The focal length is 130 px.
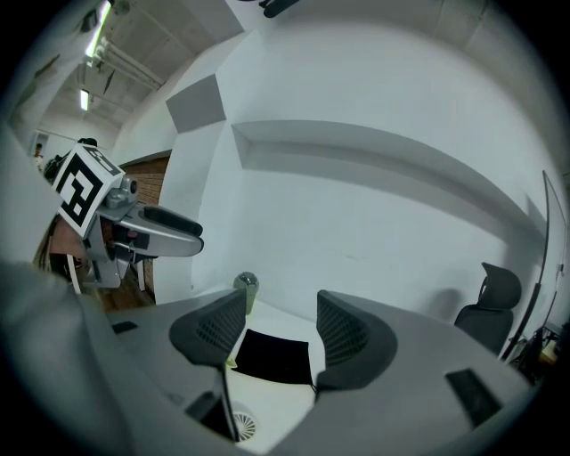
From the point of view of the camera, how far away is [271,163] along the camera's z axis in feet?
1.945

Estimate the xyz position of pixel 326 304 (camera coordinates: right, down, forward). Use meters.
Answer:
(0.028, 0.054, 0.081)

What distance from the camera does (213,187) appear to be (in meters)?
0.509

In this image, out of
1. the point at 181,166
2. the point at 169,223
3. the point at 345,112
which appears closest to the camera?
the point at 169,223

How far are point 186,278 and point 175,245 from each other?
20.79 inches

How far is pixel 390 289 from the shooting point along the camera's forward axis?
435mm

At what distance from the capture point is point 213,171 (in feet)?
1.599

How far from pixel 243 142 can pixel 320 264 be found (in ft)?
2.198

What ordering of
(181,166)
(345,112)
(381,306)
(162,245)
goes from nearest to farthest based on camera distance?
(381,306) < (162,245) < (345,112) < (181,166)

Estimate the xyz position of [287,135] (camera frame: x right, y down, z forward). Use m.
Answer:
(0.010, -0.383, 0.514)

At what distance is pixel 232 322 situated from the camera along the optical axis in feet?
0.250

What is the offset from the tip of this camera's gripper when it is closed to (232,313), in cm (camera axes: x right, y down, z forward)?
(-2.8, 0.5, -3.0)

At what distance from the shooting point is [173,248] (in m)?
0.124

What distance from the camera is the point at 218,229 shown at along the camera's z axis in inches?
23.27

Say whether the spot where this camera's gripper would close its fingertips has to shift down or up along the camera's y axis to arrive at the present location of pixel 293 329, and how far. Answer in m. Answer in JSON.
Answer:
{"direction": "down", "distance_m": 0.317}

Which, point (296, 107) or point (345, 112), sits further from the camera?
point (296, 107)

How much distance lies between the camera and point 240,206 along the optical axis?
0.633m

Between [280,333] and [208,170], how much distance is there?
0.648 metres

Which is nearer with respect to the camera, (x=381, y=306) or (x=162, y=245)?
(x=381, y=306)

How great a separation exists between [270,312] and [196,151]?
0.760 meters

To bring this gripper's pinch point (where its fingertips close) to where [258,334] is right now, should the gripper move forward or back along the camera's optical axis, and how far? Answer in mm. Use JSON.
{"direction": "forward", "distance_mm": 238}

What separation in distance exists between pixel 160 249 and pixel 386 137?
2.030 feet

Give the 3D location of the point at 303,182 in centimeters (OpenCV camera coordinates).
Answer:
(7.8, -18.1, 54.8)

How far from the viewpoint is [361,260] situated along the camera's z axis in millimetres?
477

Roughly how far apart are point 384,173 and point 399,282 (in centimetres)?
45.1

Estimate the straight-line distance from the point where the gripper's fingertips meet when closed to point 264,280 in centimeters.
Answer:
53.0

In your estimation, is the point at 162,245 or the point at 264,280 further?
the point at 264,280
